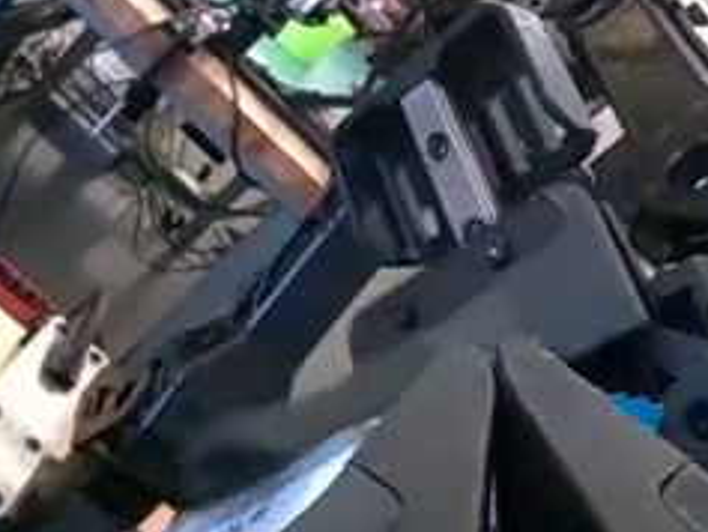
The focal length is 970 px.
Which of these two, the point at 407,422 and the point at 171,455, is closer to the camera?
the point at 407,422

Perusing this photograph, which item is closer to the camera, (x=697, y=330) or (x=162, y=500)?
(x=697, y=330)

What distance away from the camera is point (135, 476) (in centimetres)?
52.0

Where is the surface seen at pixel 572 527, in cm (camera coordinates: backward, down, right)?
(-7.2, 1.9, 1.6)

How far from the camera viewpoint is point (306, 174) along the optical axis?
1.502 meters

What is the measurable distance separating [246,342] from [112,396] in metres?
0.110

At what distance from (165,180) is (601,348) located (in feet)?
8.717

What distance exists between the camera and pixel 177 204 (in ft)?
9.077

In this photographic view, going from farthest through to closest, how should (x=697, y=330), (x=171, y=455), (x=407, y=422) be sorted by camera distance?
(x=171, y=455), (x=697, y=330), (x=407, y=422)

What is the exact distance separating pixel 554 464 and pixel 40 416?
574mm

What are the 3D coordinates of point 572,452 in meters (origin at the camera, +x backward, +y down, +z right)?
(-0.077, 0.015, 0.017)

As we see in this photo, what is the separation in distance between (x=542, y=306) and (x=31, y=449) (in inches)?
18.14

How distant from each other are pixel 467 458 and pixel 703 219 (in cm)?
20.3

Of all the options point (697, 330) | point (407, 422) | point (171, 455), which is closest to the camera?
point (407, 422)

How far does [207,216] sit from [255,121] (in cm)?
127.5

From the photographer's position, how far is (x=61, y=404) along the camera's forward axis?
2.060ft

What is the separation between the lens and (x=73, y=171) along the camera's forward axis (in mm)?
2508

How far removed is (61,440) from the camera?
605mm

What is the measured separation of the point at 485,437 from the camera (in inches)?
3.17

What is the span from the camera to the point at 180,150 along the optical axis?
2955 millimetres

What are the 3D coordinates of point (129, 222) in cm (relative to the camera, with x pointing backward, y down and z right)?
(-257.9, -11.6, -58.4)

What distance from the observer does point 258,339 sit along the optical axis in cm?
49.6
